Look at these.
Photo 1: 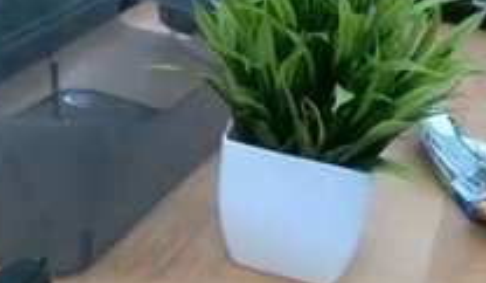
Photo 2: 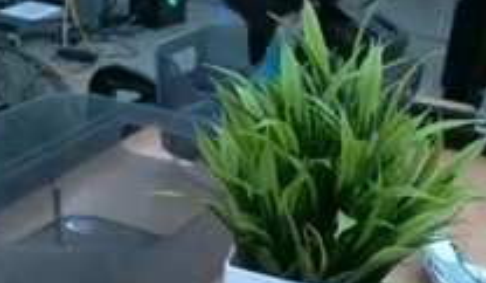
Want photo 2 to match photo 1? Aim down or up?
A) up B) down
B
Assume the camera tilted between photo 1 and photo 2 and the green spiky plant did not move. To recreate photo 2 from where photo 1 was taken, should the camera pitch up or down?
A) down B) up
B
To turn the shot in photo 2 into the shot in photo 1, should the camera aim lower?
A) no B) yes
B
